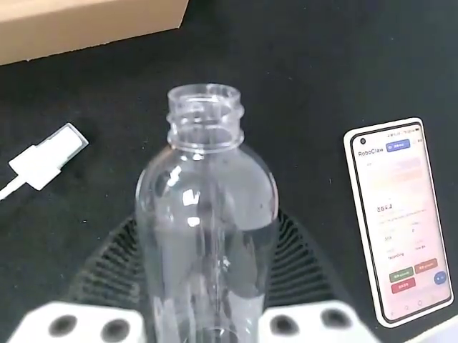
What depth would a depth sensor at the camera report for the phone? Report lengths in millimetres. About 268 mm
